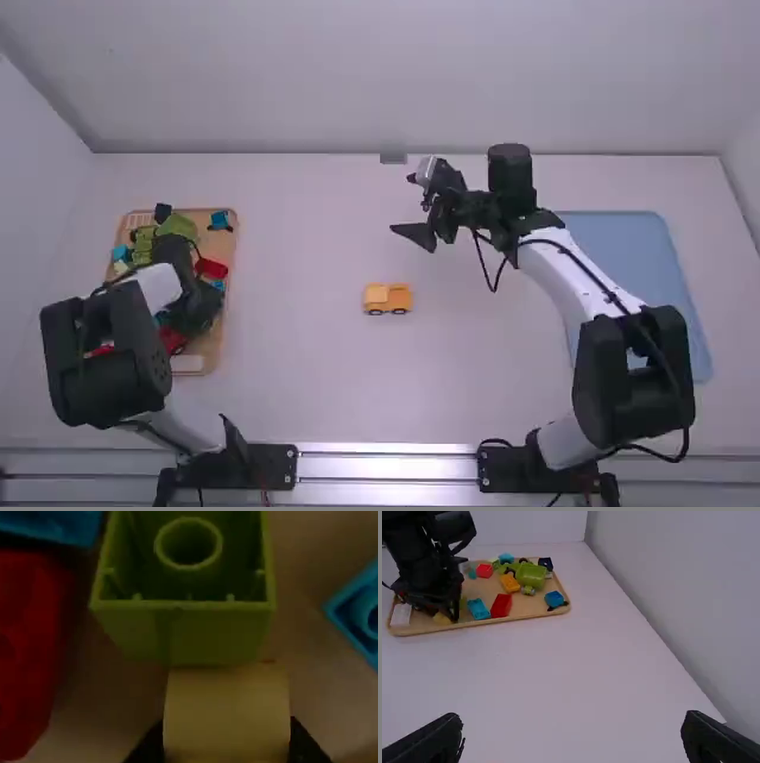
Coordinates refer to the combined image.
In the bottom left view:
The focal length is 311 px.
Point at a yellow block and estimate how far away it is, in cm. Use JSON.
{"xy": [226, 708], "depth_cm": 7.4}
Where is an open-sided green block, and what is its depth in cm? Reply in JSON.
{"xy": [183, 621], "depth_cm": 5.4}
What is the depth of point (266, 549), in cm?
5.5
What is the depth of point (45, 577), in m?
0.06
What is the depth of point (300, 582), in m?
0.08
